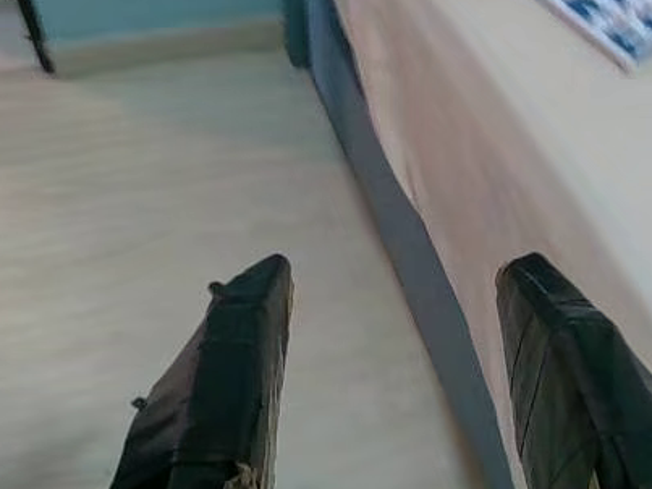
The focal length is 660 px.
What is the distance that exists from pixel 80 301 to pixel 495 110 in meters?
0.614

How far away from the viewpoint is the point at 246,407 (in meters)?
0.069

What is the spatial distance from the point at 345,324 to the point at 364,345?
0.038 metres

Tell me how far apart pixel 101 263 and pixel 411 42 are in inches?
20.87

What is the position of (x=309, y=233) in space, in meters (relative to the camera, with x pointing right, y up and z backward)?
(-0.023, 0.016, -0.943)

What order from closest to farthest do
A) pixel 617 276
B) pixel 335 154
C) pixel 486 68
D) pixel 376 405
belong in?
1. pixel 617 276
2. pixel 486 68
3. pixel 376 405
4. pixel 335 154

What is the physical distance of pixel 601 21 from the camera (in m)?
0.532

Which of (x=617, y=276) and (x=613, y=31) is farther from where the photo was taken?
(x=613, y=31)

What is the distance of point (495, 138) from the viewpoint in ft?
1.672

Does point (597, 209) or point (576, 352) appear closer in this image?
point (576, 352)

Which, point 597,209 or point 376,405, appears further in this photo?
point 376,405

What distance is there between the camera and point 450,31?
0.559m

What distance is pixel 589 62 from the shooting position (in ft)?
1.685

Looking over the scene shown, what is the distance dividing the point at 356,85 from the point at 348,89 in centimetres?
3.0

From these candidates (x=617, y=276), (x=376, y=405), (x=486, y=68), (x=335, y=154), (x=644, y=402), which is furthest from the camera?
(x=335, y=154)

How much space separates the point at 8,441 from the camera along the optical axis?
821 millimetres

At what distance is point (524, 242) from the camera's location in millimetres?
489

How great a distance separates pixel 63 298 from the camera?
0.879 metres

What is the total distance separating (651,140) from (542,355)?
435 mm

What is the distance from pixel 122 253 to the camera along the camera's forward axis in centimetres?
91.6

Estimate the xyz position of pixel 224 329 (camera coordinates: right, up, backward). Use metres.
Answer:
(-0.012, -0.010, -0.079)

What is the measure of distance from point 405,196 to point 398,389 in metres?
0.265

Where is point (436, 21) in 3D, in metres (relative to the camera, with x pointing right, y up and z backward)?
(0.098, 0.198, -0.576)
